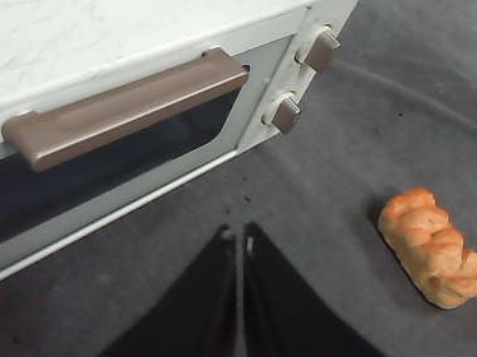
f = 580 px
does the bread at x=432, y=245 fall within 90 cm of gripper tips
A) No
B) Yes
B
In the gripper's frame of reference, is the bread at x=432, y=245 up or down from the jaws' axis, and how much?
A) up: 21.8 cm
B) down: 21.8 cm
B
